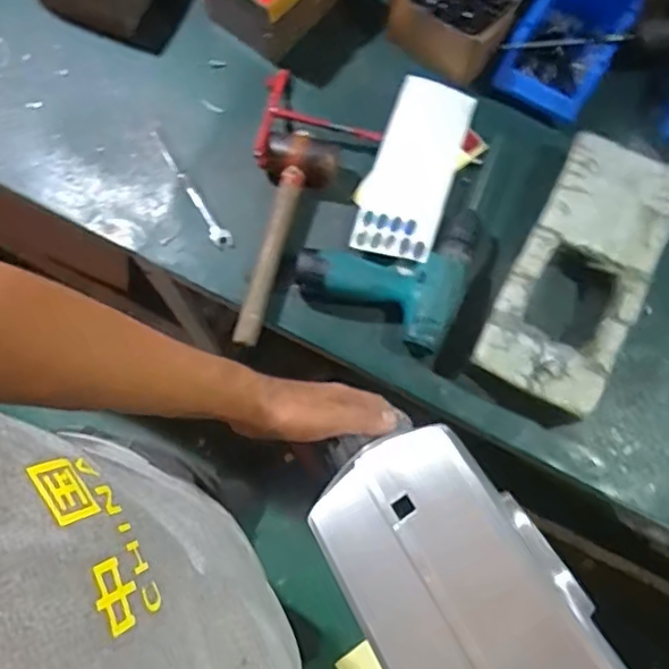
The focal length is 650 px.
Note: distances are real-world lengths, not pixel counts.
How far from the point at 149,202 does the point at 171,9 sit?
11.07 inches

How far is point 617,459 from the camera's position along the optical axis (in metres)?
0.762

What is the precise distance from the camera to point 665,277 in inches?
32.21

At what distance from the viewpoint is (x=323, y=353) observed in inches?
31.52

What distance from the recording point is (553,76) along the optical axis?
906mm

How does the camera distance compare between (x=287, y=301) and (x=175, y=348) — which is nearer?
(x=175, y=348)

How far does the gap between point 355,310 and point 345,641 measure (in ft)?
2.806

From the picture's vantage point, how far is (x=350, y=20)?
2.953 ft

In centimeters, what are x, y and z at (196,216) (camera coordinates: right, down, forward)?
(-17.4, -14.9, 82.2)

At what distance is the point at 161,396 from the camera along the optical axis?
18.91 inches

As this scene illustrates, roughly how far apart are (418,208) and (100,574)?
0.653 m

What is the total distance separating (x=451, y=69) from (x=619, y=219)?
0.954ft

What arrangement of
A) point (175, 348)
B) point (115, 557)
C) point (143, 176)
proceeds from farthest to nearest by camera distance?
point (143, 176) → point (175, 348) → point (115, 557)

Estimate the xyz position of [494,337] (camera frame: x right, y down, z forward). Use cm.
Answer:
(17.8, 0.4, 72.6)

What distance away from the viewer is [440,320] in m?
0.760

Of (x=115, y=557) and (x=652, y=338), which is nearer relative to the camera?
(x=115, y=557)

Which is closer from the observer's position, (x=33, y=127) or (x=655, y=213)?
(x=655, y=213)

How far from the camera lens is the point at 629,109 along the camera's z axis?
89.0 centimetres

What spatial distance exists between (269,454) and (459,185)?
0.740 meters

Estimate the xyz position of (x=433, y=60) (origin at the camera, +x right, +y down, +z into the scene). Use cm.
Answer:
(12.9, -35.7, 86.3)

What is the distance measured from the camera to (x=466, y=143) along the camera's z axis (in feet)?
2.813

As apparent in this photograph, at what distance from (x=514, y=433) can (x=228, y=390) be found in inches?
16.37

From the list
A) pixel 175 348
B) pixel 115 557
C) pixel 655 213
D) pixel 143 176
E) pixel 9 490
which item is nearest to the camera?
pixel 9 490
